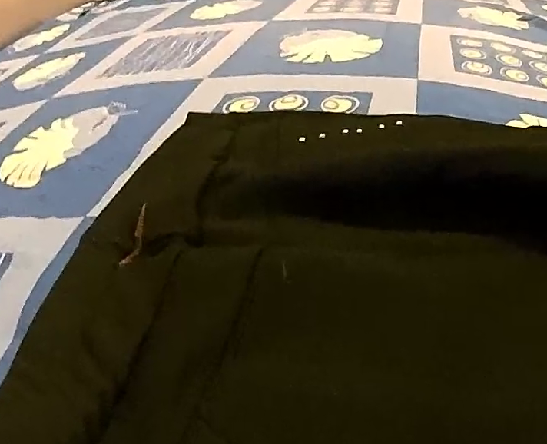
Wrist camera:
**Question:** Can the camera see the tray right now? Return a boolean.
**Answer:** False

**Question:** Where along the depth axis is the spot at [207, 379], counting from the camera? (Unit: inches)
**Answer:** Around 7.4 inches

**Question:** Locate the pants and estimate the distance from the camera (inches).
**Answer:** [445, 373], 6.9 inches

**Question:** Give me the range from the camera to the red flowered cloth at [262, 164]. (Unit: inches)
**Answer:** Red flowered cloth not found

